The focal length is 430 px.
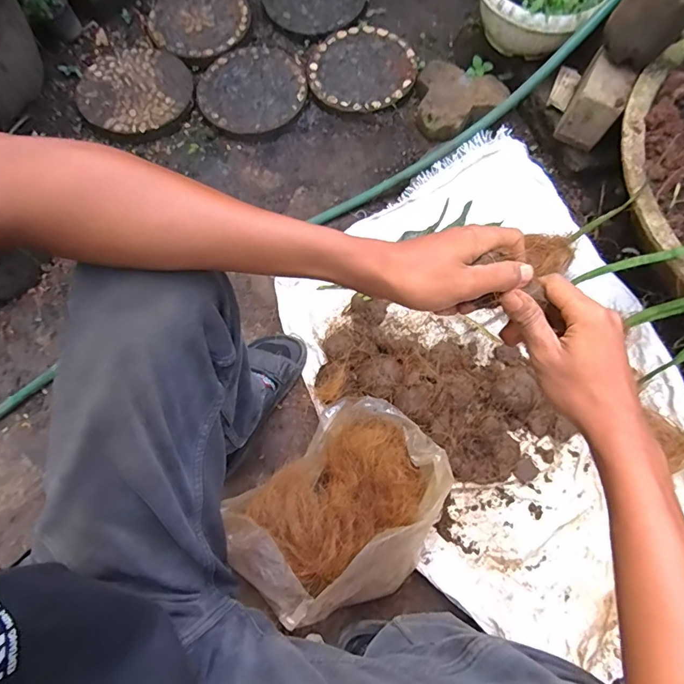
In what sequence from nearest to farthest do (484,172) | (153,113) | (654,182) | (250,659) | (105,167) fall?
(105,167)
(250,659)
(654,182)
(484,172)
(153,113)

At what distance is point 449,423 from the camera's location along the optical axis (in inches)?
27.19

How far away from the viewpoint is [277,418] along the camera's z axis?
75.3 cm

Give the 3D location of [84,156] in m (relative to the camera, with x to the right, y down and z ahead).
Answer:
(-0.146, -0.105, 0.239)

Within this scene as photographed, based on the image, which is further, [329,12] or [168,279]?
[329,12]

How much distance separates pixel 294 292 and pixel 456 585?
0.544m

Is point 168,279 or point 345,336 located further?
point 345,336

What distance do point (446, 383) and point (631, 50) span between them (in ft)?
2.067

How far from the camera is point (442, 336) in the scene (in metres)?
0.785

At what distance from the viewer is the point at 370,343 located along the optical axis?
0.748 metres

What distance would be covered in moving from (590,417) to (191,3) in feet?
4.073

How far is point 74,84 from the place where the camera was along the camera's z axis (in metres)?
0.946

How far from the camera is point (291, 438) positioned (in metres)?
0.747

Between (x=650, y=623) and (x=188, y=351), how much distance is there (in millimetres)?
319

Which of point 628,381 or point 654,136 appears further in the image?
point 654,136

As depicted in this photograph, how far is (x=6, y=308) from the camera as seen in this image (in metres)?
0.809

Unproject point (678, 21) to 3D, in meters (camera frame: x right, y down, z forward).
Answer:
(0.516, -0.491, 0.658)

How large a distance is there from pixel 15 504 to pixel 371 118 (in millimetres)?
1003

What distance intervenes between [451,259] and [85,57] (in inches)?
45.68

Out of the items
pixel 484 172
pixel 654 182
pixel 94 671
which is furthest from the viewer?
pixel 484 172

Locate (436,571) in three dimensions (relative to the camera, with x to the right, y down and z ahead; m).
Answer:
(0.141, 0.344, 0.643)

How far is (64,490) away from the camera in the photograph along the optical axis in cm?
33.5

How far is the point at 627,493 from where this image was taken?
266mm
